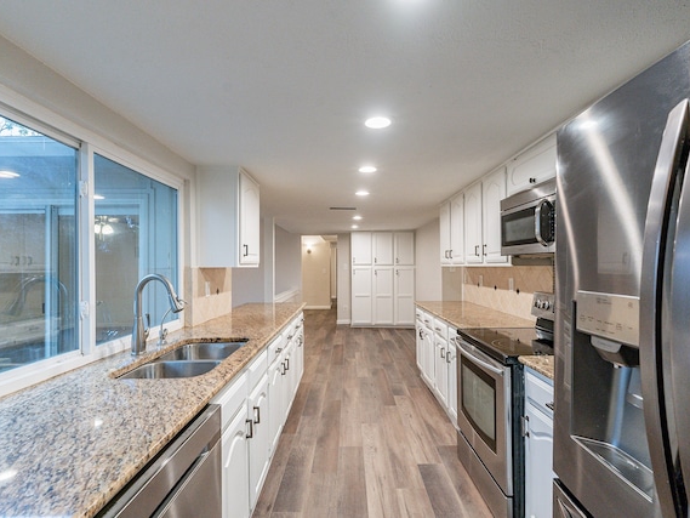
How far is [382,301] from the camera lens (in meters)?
7.57

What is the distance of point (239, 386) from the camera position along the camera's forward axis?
167 centimetres

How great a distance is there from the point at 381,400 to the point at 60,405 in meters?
2.85

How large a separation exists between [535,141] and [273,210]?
3.59 metres

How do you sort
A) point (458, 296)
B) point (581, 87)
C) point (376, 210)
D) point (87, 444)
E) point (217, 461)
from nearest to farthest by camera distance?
point (87, 444) → point (217, 461) → point (581, 87) → point (376, 210) → point (458, 296)

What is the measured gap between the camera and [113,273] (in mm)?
2101

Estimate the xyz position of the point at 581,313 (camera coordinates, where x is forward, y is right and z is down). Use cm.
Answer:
(83, 57, 13)

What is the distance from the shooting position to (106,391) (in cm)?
138

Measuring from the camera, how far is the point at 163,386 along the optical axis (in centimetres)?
141

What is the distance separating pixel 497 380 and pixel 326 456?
4.58ft

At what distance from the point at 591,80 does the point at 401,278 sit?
612 centimetres

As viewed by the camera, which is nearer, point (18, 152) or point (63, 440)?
point (63, 440)

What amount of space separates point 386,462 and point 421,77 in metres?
2.42

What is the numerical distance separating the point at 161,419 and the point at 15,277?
3.22ft

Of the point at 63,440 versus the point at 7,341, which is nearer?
the point at 63,440

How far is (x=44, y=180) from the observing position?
1617 mm

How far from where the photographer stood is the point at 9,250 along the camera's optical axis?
1.43 m

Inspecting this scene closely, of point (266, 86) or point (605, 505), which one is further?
point (266, 86)

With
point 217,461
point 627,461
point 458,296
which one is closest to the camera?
point 627,461

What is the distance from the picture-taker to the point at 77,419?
112 cm

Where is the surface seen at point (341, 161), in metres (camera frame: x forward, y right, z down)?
(2.73, -0.03, -0.77)

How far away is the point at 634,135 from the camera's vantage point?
71 centimetres

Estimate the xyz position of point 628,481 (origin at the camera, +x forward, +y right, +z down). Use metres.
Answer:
(0.74, 0.61, 0.48)
